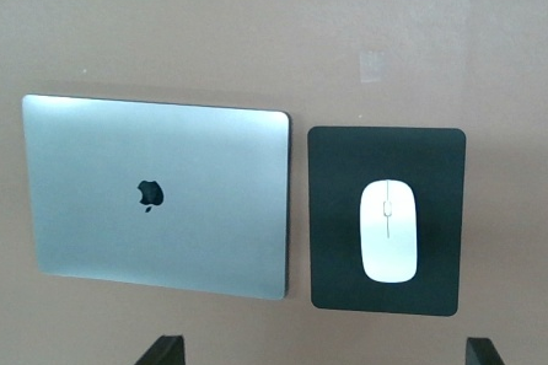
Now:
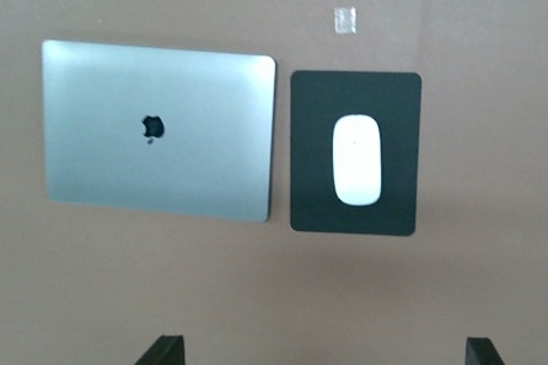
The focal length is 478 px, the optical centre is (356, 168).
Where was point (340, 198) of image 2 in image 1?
[369, 275]
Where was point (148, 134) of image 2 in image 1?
[145, 201]
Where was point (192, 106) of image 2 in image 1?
[193, 170]
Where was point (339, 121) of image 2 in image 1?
[367, 187]
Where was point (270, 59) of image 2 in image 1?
[283, 114]
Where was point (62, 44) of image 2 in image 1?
[43, 100]
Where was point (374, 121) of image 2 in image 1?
[408, 187]
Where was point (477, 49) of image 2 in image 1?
[535, 99]
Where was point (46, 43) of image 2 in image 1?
[25, 99]
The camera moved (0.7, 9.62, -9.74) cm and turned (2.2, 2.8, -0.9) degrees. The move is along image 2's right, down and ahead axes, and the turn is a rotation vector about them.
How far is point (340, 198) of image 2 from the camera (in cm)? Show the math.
In image 1: (369, 275)
Lens distortion: small
Without the rotation = (369, 275) rotated by (-2.2, -2.8, 0.9) degrees = (344, 294)
Shift in y = 294 − 198 = 96 px
Pixels from centre = 294 − 168 = 126 px
Depth = (focal length × move down − pixels from centre × move ahead) / shift = (478 × 9.62 − 126 × (-9.74)) / 96 = (4598.36 − (-1227.24)) / 96 = 5825.6 / 96 = 60.7 cm
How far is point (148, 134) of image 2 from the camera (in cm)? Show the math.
In image 1: (145, 201)
Lens distortion: small
Without the rotation = (145, 201) rotated by (-2.2, -2.8, 0.9) degrees = (115, 217)
Shift in y = 217 − 134 = 83 px
Pixels from centre = 217 − 168 = 49 px
Depth = (focal length × move down − pixels from centre × move ahead) / shift = (478 × 9.62 − 49 × (-9.74)) / 83 = (4598.36 − (-477.26)) / 83 = 5075.62 / 83 = 61.2 cm
